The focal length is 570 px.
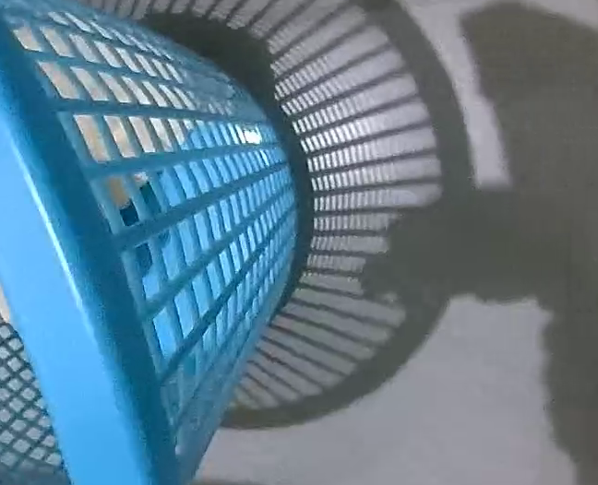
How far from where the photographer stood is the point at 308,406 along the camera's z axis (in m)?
0.256

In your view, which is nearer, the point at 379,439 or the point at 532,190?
the point at 532,190

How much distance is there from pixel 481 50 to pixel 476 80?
0.039ft

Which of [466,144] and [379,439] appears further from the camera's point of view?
[379,439]

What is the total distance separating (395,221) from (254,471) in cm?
14.6

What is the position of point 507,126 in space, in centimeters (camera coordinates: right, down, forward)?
(8.0, -4.7, 20.4)

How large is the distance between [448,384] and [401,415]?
26 millimetres

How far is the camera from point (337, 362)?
0.247m

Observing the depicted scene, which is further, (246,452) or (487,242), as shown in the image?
(246,452)

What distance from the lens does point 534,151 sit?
0.667 ft

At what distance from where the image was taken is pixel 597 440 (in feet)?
0.720

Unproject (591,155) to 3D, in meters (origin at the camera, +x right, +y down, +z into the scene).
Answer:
(0.113, -0.039, 0.197)

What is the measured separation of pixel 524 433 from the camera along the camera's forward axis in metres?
0.229

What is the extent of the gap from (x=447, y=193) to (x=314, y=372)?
0.099m

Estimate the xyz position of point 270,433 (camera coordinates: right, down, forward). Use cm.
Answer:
(-1.2, 9.2, 26.4)

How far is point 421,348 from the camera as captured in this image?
23.4 cm

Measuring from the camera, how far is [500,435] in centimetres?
23.2

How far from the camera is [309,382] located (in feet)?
0.831

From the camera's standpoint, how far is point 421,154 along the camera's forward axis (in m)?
0.216

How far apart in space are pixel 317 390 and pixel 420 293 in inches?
2.62

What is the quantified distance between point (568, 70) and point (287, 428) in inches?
7.96
